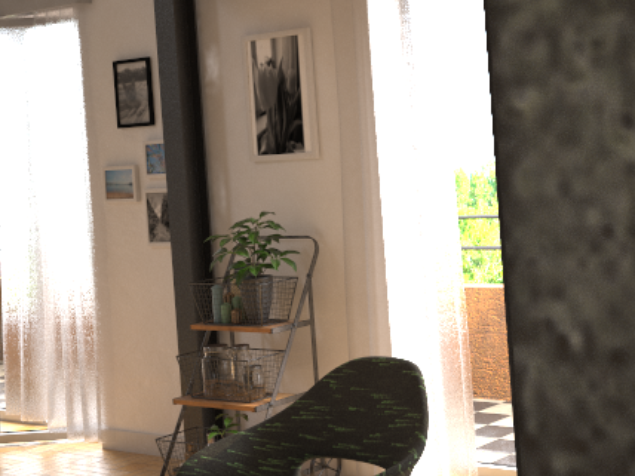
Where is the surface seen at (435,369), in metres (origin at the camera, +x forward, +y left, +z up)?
(5.35, -0.48, -0.53)

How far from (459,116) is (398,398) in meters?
1.96

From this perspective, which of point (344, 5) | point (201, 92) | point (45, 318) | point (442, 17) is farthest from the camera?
point (45, 318)

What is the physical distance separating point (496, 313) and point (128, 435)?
7.33ft

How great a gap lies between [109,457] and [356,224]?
1.99 meters

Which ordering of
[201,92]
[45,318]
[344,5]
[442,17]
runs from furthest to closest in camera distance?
1. [45,318]
2. [201,92]
3. [344,5]
4. [442,17]

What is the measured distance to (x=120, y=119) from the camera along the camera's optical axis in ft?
21.8

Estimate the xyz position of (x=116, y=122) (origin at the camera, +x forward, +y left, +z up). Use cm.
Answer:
(670, 100, 58)

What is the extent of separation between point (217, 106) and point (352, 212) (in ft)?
3.20

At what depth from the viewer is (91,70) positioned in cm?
679

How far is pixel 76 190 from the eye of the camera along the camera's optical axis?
271 inches

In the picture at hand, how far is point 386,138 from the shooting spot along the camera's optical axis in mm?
5461

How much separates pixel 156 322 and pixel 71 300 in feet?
1.97

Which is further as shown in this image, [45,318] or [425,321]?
[45,318]

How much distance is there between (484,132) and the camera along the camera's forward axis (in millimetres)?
5473

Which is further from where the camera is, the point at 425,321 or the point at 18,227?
the point at 18,227

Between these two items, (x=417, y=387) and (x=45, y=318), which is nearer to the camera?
(x=417, y=387)

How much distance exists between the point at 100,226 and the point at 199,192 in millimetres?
778

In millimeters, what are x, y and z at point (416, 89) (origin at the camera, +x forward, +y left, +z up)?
(5381, -403, 609)

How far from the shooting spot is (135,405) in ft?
22.3

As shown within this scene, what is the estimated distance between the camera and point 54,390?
23.2ft

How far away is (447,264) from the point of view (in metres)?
5.36

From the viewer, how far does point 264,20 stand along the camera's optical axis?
234 inches
